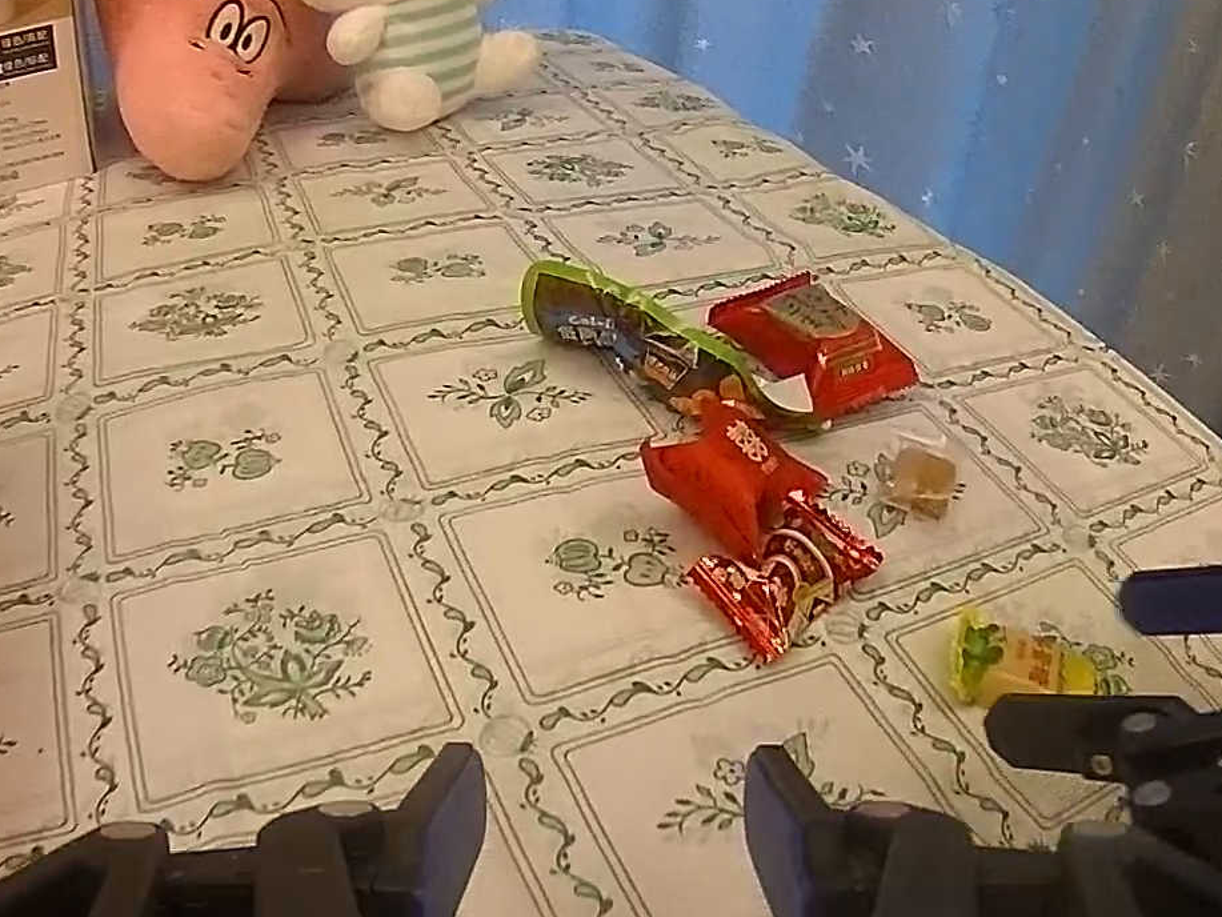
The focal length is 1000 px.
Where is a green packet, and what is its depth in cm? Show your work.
Location: (575, 304)
Edge pixels: (523, 275), (799, 427)
Span in the image = sqrt((799 - 523)**2 + (427 - 275)**2) = 315 px
Actual span ~ 11.0 cm
Depth = focal length * actual span / span in the image = 1000 * 11.0 / 315 = 34.9 cm
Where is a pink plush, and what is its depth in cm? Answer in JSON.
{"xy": [204, 21], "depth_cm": 45.2}
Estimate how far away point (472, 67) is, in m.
0.520
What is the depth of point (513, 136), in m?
0.524
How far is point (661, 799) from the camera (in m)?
0.230
